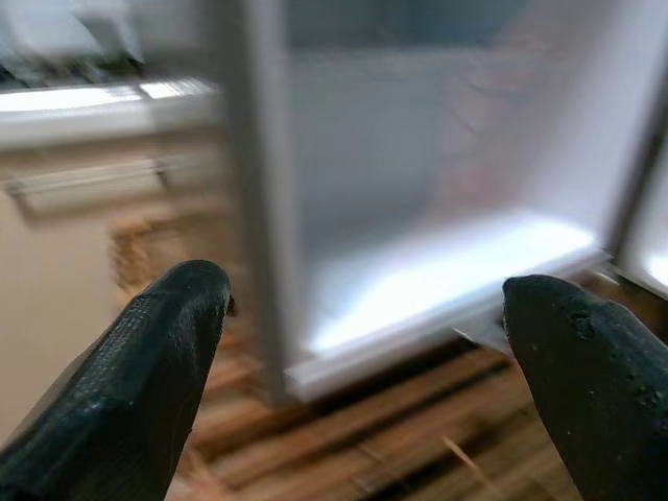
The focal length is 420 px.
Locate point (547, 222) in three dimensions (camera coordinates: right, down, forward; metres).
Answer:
(0.219, -0.023, 0.441)

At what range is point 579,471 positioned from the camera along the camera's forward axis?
7.5cm

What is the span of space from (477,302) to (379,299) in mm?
87

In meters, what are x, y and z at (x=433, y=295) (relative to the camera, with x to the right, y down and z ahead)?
(0.080, 0.042, 0.351)

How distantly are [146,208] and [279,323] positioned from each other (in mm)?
436

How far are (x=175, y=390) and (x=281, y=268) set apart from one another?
0.612 ft

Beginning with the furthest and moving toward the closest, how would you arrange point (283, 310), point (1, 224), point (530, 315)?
point (1, 224) > point (283, 310) > point (530, 315)

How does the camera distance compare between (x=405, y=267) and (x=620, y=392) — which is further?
(x=405, y=267)

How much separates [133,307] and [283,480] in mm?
278

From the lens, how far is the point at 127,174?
62.3 cm

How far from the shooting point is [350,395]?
1.082ft

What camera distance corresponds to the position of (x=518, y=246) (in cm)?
42.4

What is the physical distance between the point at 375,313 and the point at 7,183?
1.744 ft

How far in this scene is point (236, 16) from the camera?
0.22m

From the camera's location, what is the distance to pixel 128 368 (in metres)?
0.06

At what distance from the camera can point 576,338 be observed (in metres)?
0.07

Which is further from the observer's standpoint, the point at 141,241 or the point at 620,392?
the point at 141,241

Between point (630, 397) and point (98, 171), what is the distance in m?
0.67

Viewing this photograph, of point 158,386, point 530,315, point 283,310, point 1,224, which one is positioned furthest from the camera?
point 1,224

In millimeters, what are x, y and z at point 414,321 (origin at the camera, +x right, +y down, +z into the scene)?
(61, 60, 329)

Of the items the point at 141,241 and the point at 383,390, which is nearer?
the point at 383,390

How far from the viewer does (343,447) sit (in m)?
0.32

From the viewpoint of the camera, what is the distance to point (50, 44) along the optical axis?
2.658 ft
